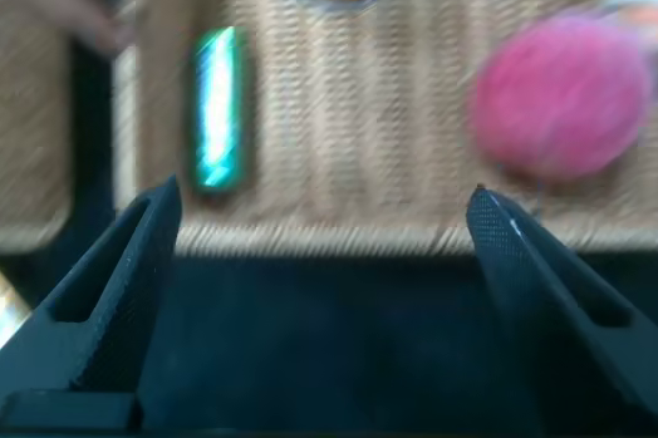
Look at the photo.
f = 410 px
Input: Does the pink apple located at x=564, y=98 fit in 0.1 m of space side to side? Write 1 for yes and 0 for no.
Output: 1
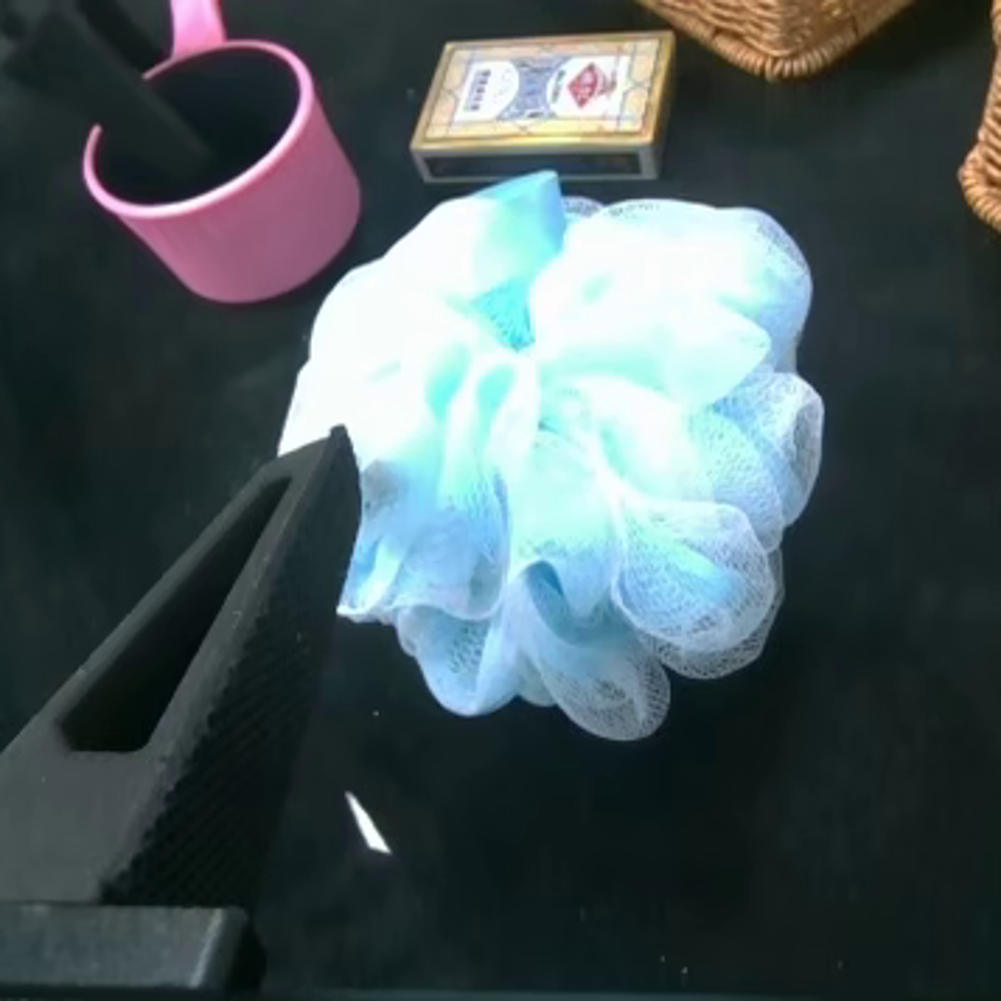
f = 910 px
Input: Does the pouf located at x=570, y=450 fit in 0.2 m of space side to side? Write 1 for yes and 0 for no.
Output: 1
